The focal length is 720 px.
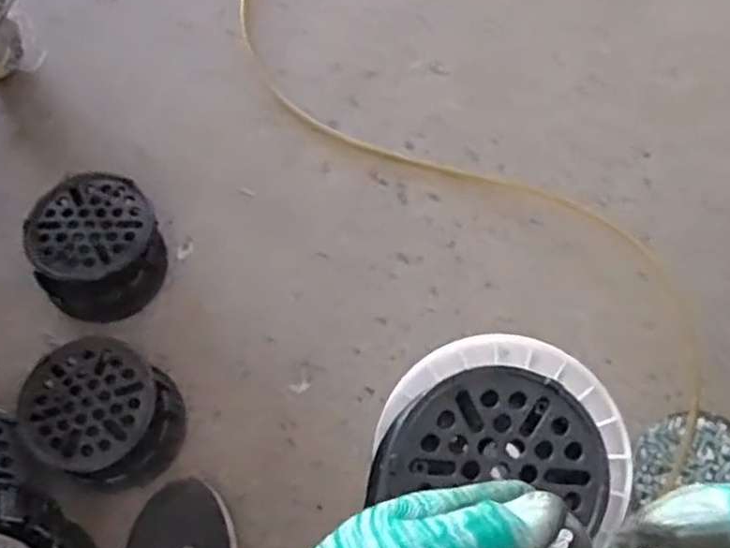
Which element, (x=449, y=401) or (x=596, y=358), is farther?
(x=596, y=358)

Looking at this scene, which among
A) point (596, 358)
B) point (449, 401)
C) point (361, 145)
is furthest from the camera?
point (361, 145)

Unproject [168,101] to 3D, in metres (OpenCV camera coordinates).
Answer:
(-0.234, -0.205, 0.898)

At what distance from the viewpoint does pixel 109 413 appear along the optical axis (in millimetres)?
728

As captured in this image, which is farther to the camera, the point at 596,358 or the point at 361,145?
the point at 361,145

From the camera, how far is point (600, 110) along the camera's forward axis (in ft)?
2.778

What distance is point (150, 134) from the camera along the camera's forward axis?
0.895m

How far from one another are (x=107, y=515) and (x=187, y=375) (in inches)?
6.13

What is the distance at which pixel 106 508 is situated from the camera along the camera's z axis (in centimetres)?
72.3

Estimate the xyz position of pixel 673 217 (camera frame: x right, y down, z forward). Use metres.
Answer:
(0.360, -0.066, 0.811)

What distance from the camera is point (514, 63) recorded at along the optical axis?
87.0cm

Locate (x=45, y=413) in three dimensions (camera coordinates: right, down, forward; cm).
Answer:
(-31.3, 13.9, 73.2)

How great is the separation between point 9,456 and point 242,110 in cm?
44.9

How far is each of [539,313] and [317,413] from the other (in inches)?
10.45

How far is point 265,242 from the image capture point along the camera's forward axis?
2.681ft

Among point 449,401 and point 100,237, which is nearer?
point 449,401

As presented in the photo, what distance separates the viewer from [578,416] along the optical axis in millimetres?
446

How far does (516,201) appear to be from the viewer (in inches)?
32.26

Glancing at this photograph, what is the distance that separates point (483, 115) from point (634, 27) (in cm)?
21.9

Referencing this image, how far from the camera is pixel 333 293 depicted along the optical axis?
2.621 feet

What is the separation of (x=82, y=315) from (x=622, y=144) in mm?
638

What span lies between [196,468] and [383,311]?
0.258 metres

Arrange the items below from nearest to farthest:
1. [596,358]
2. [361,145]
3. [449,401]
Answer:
[449,401], [596,358], [361,145]
